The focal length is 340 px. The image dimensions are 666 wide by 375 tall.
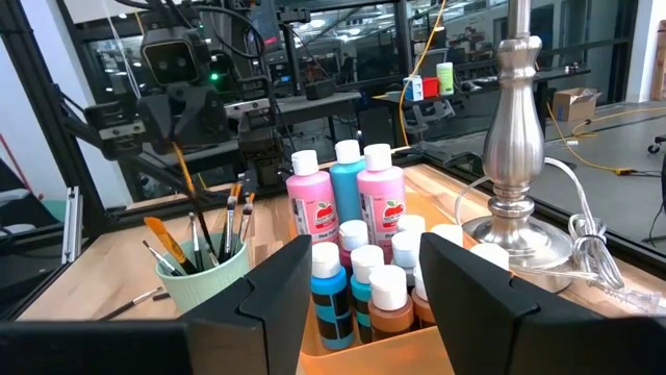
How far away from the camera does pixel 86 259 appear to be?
1.968ft

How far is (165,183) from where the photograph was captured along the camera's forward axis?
0.709 m

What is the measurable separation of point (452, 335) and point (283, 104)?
50.86 inches

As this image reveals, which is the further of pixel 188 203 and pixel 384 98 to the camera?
pixel 384 98

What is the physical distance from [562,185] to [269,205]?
8.699 ft

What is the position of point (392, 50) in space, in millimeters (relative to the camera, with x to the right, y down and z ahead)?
(564, -1470, 3573)

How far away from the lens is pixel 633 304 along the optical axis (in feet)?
0.952

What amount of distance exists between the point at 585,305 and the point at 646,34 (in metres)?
5.402

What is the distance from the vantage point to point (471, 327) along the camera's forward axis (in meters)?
0.074

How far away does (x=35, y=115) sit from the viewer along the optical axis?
0.606 metres

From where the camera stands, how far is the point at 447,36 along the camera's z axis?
3.526 meters

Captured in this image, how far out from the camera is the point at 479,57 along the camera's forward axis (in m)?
3.587

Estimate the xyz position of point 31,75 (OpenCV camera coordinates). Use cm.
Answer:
(-54.6, -20.1, 59.1)

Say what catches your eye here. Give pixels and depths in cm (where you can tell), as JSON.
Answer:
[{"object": "thin orange-brown brush", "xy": [181, 159]}, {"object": "cup", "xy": [208, 276], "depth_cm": 30.1}]

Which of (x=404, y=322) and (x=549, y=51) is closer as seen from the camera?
(x=404, y=322)

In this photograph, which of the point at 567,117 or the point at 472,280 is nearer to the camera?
the point at 472,280

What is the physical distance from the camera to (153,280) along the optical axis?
0.491m

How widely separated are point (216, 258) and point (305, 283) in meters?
0.281
